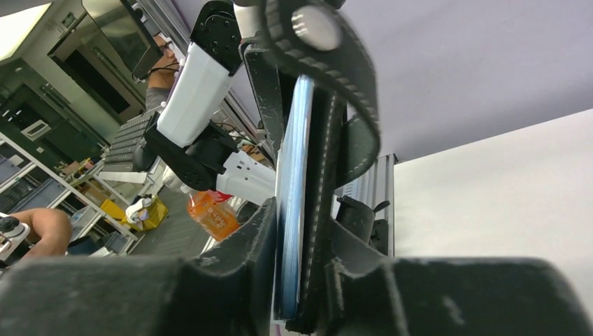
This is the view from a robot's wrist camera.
Prompt: What's the as-the-crow-flies distance from pixel x=525, y=17 to pixel x=459, y=239 (millimeters)? A rough figure will do.
Response: ~391 mm

Prompt: distance from camera to pixel x=295, y=206 (millimeters)? A rough figure will do.
Response: ~99 mm

Prompt: Please determine how far apart pixel x=231, y=112 and pixel x=295, y=206 are. Answer in millimeters. A rough figure will do.
Response: ~699 mm

Prompt: quick q: pixel x=201, y=124 farther from cam than pixel x=436, y=71? Yes or no?
Response: No

Prompt: please estimate depth for pixel x=231, y=112
Answer in millimeters. A rough figure will do.
Response: ~761 mm

Prompt: What distance separates pixel x=459, y=239 from the camera (millimeters)? A rough figure will do.
Response: ~498 mm

Prompt: I need to know: is pixel x=22, y=108 over 2000 mm from the camera? Yes or no?
Response: Yes

Prompt: Say the depth of pixel x=525, y=17. Answer in millimeters. A rough figure will do.
Response: ~508 mm

